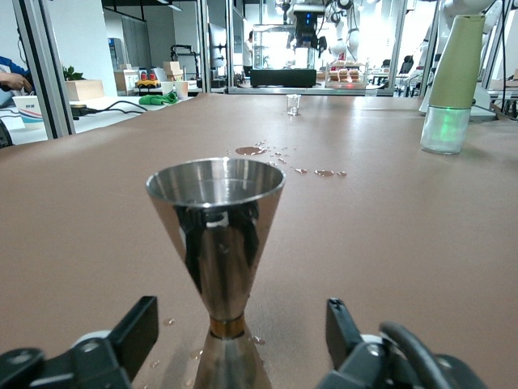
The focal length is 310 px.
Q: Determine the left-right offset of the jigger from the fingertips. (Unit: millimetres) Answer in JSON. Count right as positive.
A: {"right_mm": -3}
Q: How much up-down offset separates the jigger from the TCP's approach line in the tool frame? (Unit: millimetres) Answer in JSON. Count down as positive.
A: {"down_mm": -67}
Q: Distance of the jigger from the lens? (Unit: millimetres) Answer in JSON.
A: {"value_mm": 89}
